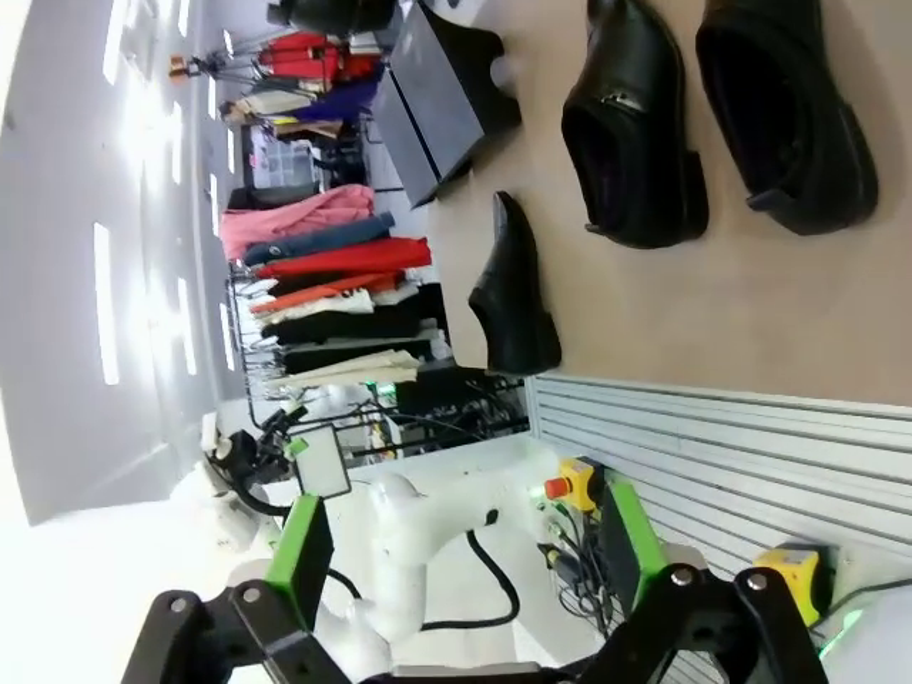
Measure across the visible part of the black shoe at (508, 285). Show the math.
Physical span ≈ 9.8 cm
Edges: (471, 294), (539, 278)
Apparent span = √((539 - 471)² + (294 - 278)²) = 70 px
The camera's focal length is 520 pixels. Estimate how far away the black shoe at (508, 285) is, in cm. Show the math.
Distance from the camera = focal length · physical span / apparent span = 520 · 9.8 / 70 = 72.8 cm
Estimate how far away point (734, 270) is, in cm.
37.7
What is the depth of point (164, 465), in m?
3.95
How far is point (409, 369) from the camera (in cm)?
224.4
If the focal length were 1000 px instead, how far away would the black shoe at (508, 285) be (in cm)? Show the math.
Distance from the camera = focal length · physical span / apparent span = 1000 · 9.8 / 70 = 140.0 cm
